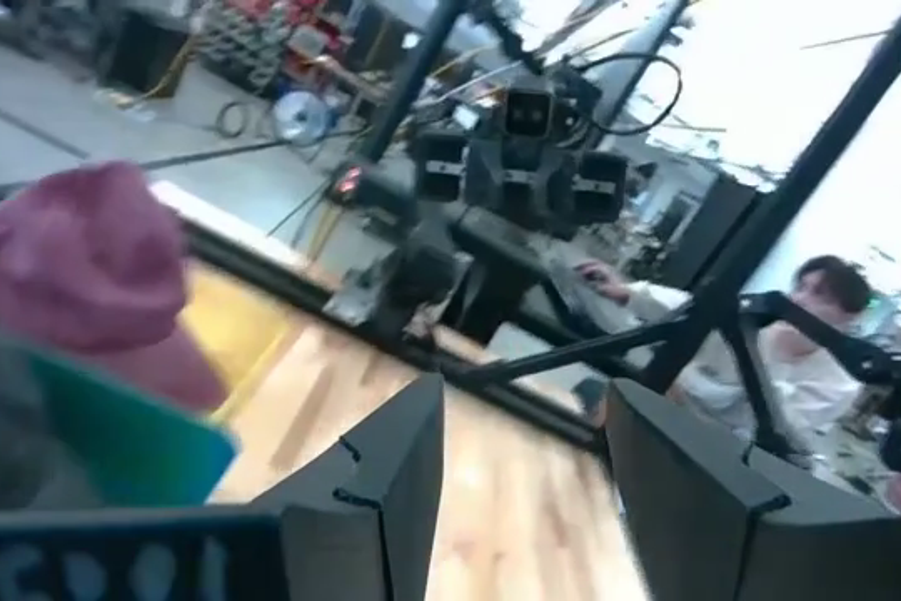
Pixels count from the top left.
Operator: How far left or right of the fingertips is the maroon hat located at [72, 274]? Tell me briefly.
Robot: 9.6 inches left or so.
Operator: What's the approach-axis offset to the maroon hat located at [72, 274] from the fingertips? Tell me briefly.
Robot: 7.6 inches from the fingertips.
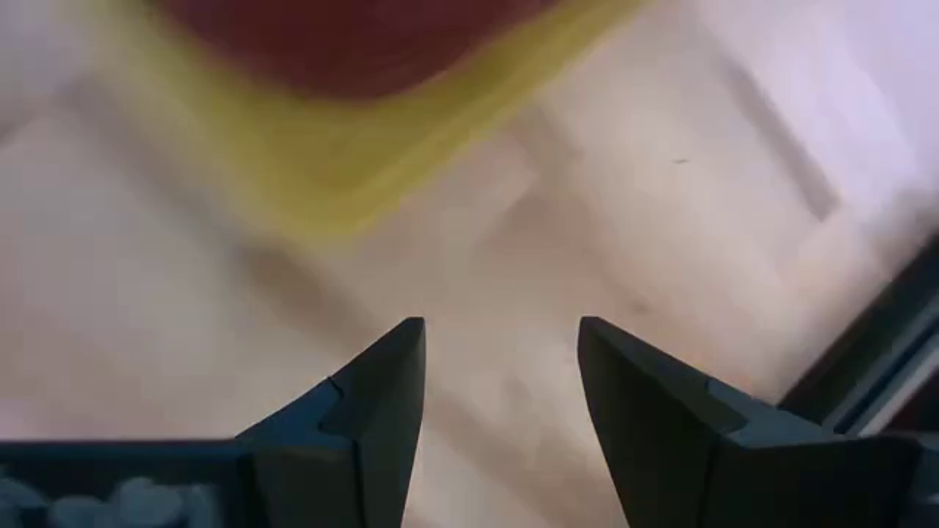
Operator: How far left or right of the fingertips is the yellow bin located at [352, 162]? Tell me briefly.
Robot: 2.0 inches left or so.
Operator: What's the approach-axis offset to the yellow bin located at [352, 162] from the fingertips? Tell me briefly.
Robot: 3.0 inches from the fingertips.
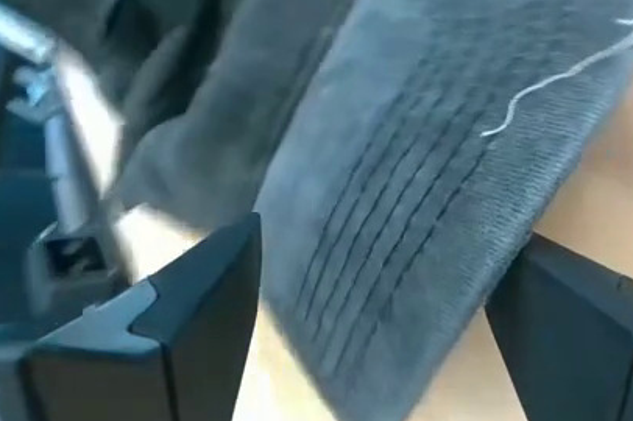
Operator: How far left or right of the fingertips is the stitched brim located at [449, 187]? Tell me briefly.
Robot: 0.5 inches right or so.
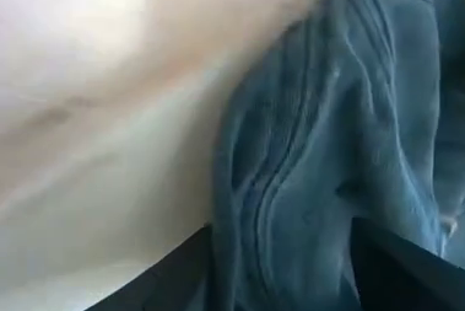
Operator: How far left or right of the fingertips is the grey cloth located at [336, 198]? Tell me briefly.
Robot: 0.5 inches right or so.
